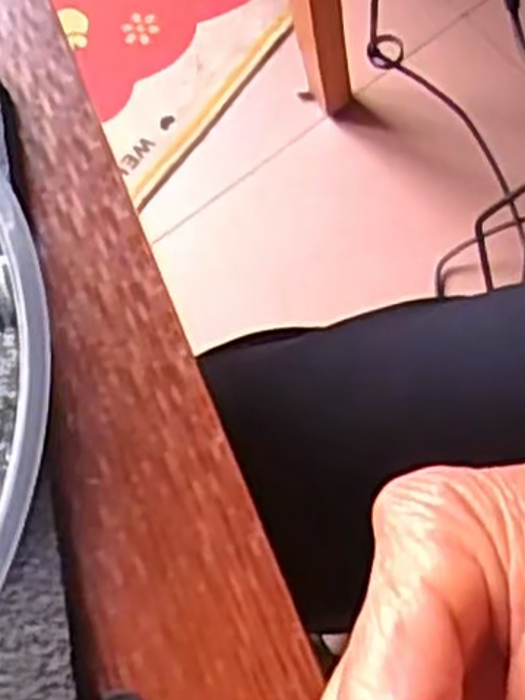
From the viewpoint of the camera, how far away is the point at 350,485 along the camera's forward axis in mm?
387

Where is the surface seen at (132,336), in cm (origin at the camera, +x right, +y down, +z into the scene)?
(-3.8, -0.5, 30.0)

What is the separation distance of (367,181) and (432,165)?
5.8 centimetres

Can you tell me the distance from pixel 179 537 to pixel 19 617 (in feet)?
0.14

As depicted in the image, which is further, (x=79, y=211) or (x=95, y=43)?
(x=95, y=43)

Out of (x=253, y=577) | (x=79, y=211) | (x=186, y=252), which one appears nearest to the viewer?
(x=253, y=577)

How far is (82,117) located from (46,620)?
152 mm

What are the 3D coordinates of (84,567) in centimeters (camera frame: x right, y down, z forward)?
(-4.7, 5.6, 28.2)

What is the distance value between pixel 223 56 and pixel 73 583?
0.71 meters

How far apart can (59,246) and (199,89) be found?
63.2cm

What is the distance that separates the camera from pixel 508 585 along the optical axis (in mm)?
205

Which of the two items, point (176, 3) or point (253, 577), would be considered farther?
point (176, 3)

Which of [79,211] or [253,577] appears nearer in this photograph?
[253,577]

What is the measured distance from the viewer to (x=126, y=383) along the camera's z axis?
0.969 ft

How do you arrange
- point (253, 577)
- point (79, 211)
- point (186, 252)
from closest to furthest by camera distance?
point (253, 577), point (79, 211), point (186, 252)

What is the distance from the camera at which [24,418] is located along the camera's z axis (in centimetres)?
25.9

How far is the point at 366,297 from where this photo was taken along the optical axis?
0.86m

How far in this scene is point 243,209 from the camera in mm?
874

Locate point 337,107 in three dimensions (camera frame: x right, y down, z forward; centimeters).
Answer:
(6.7, -21.7, 88.3)

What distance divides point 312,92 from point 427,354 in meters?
0.54

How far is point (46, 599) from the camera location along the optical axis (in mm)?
271

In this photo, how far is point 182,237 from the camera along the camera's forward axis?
0.87 m

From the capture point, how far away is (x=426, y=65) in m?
0.86
